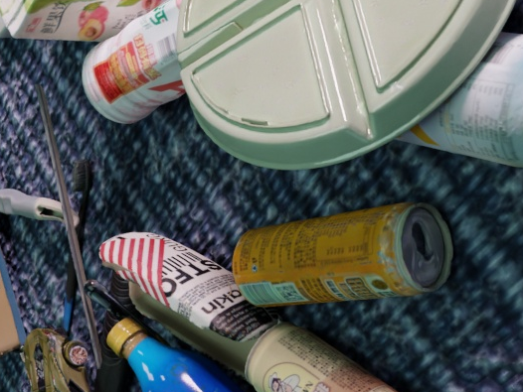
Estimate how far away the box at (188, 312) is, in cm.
71.2
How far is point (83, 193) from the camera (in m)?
0.864
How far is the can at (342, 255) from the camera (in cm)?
60.4
